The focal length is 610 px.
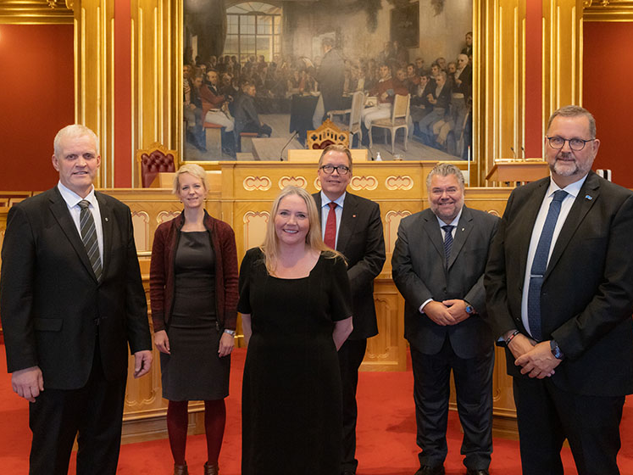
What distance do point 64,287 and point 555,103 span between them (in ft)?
28.4

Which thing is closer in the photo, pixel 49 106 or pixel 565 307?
pixel 565 307

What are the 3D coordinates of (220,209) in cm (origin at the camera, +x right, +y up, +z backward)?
(-90, 26, -578)

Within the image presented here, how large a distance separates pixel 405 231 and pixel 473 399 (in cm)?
90

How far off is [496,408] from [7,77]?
10.6 metres

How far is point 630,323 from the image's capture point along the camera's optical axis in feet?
6.91

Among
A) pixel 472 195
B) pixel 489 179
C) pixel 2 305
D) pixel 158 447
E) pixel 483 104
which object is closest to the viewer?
pixel 2 305

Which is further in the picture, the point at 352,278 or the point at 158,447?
the point at 158,447

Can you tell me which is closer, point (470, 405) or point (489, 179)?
point (470, 405)

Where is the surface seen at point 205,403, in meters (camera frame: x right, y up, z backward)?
(-0.54, -0.80, -2.97)

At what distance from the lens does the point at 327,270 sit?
2238mm

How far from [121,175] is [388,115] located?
4.24m

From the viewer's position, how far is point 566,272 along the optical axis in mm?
2074

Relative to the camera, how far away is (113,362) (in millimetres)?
2224

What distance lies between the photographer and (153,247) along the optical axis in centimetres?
298

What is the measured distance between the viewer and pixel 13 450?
3462 mm

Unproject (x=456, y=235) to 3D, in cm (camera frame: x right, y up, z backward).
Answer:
(70, 1, -305)

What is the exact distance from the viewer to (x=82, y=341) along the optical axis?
2151 mm

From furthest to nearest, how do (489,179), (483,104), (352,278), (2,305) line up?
(483,104)
(489,179)
(352,278)
(2,305)

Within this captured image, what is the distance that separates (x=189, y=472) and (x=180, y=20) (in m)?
8.03

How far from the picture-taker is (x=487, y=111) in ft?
30.9

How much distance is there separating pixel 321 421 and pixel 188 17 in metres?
8.68

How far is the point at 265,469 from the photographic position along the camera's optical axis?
222 cm
